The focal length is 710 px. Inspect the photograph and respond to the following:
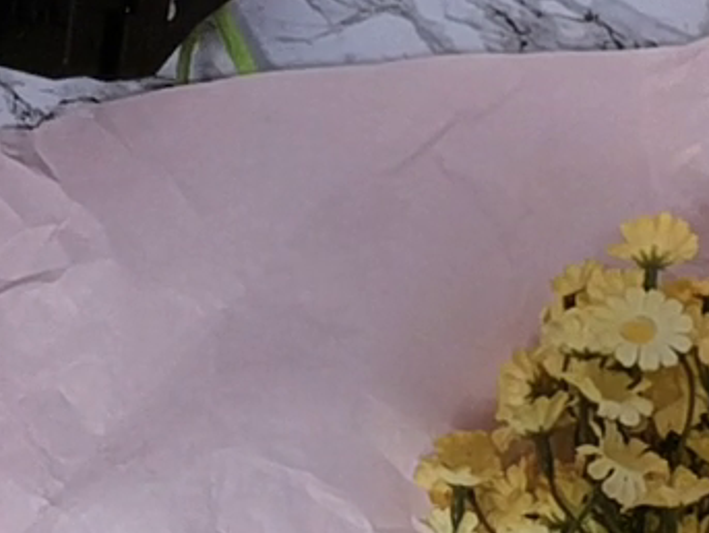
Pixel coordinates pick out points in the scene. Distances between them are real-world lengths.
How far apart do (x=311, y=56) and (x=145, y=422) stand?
139 mm

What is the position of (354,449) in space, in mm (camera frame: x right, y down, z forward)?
(0, 51, 195)

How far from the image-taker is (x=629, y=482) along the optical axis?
13.9 centimetres

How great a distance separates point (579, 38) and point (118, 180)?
16.8cm

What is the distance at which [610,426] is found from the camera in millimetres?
151

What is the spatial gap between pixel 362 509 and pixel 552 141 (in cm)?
12.4

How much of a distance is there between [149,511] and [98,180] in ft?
0.364

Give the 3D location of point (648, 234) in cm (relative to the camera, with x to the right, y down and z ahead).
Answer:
(6.9, -0.8, 15.8)

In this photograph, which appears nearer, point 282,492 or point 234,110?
point 282,492

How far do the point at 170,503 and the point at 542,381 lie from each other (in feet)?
0.370

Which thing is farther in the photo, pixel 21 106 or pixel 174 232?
pixel 21 106

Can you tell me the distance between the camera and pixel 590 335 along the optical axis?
0.155 meters

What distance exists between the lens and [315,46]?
253mm

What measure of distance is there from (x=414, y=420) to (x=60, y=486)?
114 mm

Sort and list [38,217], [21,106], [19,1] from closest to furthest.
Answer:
[19,1]
[38,217]
[21,106]

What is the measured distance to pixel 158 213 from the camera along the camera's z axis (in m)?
0.225

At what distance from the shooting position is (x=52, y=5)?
6.90 inches

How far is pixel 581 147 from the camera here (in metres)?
0.212

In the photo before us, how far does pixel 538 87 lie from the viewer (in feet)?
0.723

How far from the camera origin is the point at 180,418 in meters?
0.205

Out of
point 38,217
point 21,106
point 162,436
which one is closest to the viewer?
point 162,436

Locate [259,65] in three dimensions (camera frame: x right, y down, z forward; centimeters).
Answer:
(-3.5, -7.4, 25.4)

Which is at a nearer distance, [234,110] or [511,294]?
[511,294]
